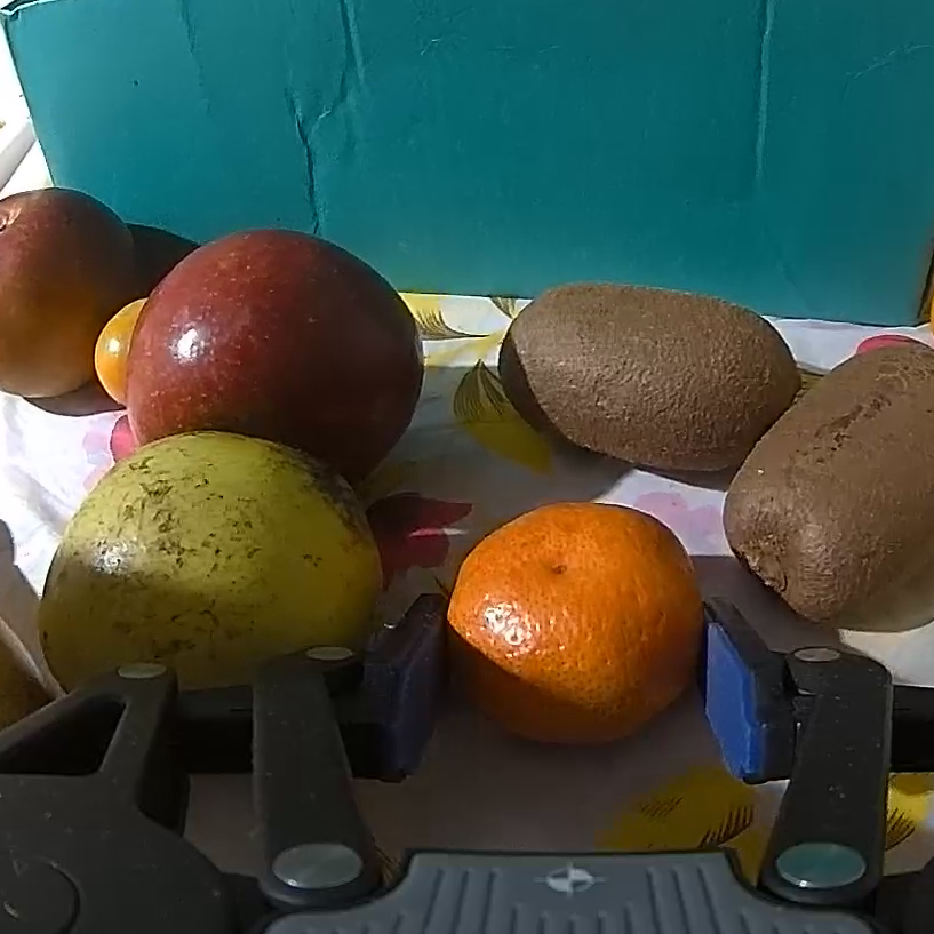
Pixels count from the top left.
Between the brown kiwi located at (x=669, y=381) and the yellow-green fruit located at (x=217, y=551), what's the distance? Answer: About 3.8 inches.
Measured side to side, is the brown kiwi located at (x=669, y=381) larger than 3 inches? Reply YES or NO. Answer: NO
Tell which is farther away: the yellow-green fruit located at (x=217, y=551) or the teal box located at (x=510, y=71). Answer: The teal box is further away.
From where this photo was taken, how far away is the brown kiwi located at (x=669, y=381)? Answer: Its depth is about 6.9 inches.
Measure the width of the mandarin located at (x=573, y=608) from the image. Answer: That'd be about 1.5 inches.
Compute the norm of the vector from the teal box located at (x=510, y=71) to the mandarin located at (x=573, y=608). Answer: Looks like 5.3 inches.
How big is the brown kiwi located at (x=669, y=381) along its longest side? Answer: close to 2.5 inches
